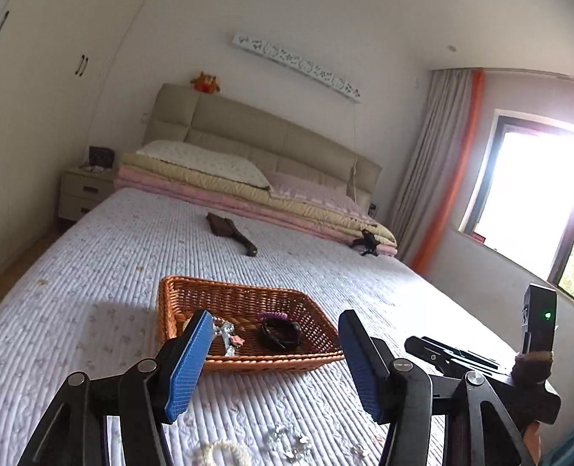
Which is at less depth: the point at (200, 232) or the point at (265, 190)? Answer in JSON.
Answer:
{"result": "point at (200, 232)"}
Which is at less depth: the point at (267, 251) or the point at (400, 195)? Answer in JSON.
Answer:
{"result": "point at (267, 251)"}
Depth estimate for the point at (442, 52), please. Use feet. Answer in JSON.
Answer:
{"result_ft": 5.8}
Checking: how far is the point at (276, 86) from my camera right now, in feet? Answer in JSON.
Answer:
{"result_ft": 5.9}
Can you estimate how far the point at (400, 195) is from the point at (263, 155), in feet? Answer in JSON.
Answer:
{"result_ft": 4.8}
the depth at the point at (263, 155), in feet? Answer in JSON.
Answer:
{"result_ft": 5.8}
